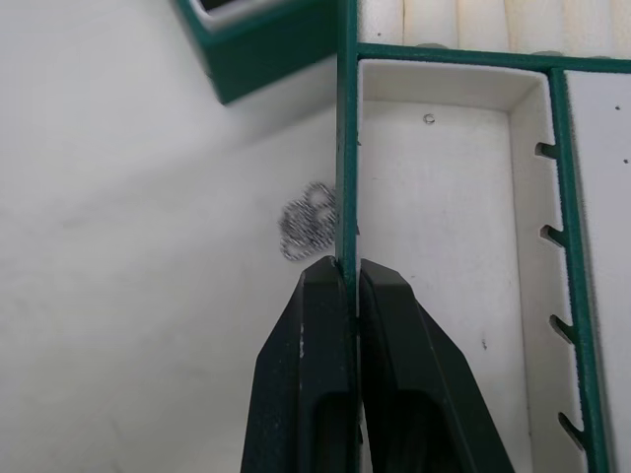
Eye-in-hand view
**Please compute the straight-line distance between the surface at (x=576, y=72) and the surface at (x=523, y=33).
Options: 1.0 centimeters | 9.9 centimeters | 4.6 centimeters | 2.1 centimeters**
2.1 centimeters

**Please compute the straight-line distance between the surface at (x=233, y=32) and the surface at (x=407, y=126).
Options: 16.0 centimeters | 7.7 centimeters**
7.7 centimeters

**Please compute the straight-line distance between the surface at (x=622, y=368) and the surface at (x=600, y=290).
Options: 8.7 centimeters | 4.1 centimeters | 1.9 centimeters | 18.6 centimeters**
1.9 centimeters

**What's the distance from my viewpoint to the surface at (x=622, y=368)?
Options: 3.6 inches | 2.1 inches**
3.6 inches

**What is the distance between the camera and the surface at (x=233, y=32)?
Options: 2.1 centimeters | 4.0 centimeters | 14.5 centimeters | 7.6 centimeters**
14.5 centimeters

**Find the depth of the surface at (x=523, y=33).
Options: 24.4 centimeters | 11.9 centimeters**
11.9 centimeters

